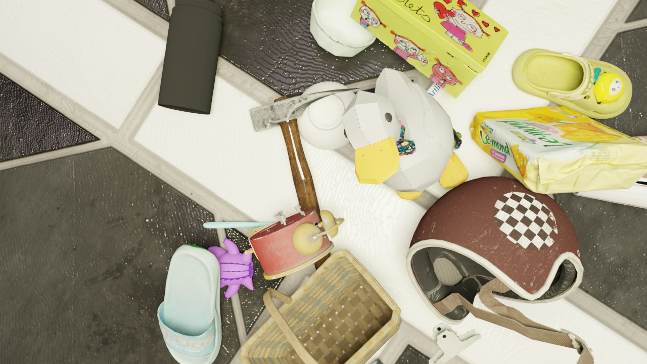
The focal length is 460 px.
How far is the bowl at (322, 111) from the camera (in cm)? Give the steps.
Opposite edges: (325, 81), (325, 149)
True size ≈ 11.4 cm
Apparent size = 149 − 81 = 68 px
Distance from the camera = focal length × true size / apparent size = 460 × 11.4 / 68 = 77.1 cm
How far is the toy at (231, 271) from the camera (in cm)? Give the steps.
Opposite edges: (212, 246), (229, 298)
True size ≈ 9.4 cm
Apparent size = √((229 − 212)² + (298 − 246)²) = 55 px
Distance from the camera = focal length × true size / apparent size = 460 × 9.4 / 55 = 78.6 cm
